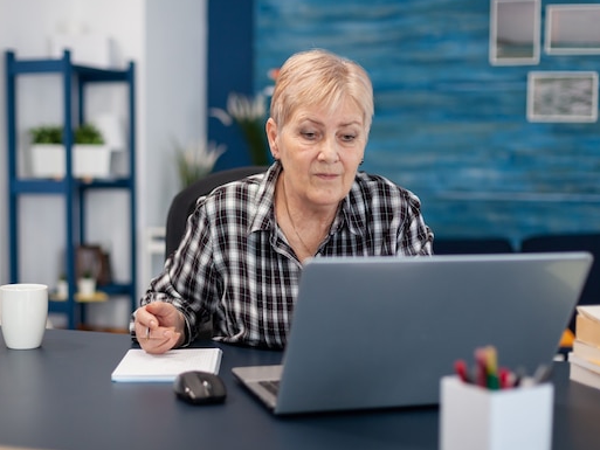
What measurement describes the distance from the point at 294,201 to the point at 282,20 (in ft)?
10.6

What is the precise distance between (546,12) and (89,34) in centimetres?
223

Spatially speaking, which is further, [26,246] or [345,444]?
[26,246]

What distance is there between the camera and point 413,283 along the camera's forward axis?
110cm

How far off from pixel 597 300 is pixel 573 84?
46.9 inches

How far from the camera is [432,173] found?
15.4ft

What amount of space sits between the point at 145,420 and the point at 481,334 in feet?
1.43

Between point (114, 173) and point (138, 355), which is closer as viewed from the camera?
point (138, 355)

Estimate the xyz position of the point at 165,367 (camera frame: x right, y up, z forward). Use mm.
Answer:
(-208, -221, 1449)

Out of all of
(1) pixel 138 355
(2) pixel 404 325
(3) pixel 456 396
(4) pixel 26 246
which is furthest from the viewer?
(4) pixel 26 246

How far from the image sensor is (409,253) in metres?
1.88

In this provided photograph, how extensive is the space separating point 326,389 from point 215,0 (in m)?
4.22

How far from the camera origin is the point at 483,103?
4601 millimetres

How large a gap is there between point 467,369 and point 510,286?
21 cm

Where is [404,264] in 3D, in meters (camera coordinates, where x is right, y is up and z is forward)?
(0.12, -0.05, 1.09)

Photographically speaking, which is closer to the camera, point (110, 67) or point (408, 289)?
point (408, 289)

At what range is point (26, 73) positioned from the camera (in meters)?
4.25

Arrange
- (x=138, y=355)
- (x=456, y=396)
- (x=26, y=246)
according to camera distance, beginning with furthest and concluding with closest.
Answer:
1. (x=26, y=246)
2. (x=138, y=355)
3. (x=456, y=396)

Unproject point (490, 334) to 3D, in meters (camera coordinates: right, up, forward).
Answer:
(0.24, -0.14, 1.19)

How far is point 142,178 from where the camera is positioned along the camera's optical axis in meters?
4.68

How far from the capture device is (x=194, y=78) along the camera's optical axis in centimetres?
505

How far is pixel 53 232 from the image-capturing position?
4.61 meters

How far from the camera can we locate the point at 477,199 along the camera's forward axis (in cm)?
463
